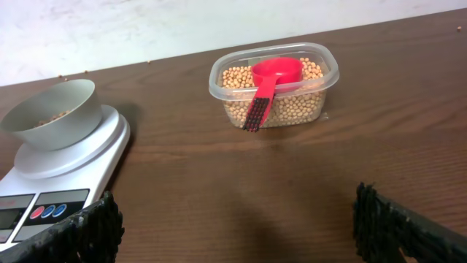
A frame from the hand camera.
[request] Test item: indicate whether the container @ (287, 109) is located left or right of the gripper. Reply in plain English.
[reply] For alignment with the container @ (287, 109), the direction of travel is right.
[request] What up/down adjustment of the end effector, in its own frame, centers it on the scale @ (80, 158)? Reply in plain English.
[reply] The up/down move of the end effector in its own frame that lines it up with the scale @ (80, 158) is 8.2 cm down.
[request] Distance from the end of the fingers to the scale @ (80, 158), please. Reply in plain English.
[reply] Distance from the claw tips to the scale @ (80, 158) is estimated at 27.3 cm.
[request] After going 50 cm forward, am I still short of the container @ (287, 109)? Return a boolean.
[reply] false
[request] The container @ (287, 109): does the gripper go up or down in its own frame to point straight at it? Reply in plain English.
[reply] To aim directly at the container @ (287, 109), the end effector must shift, in its own frame, down.
